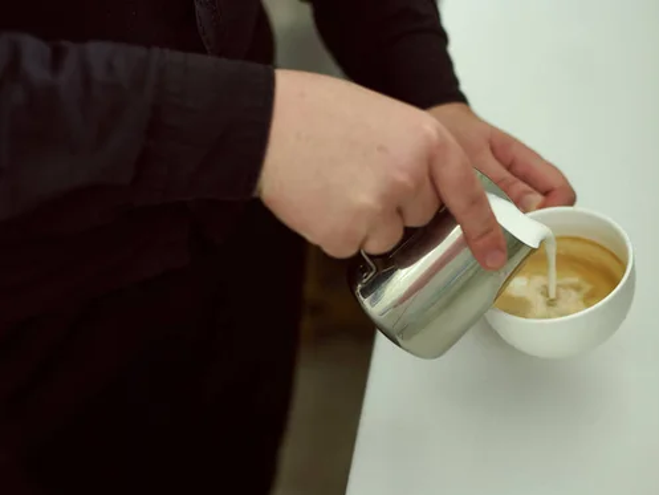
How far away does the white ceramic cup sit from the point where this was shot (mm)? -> 800 millimeters
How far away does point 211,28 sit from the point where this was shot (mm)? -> 872 millimeters
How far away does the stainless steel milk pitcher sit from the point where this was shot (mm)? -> 787 millimeters
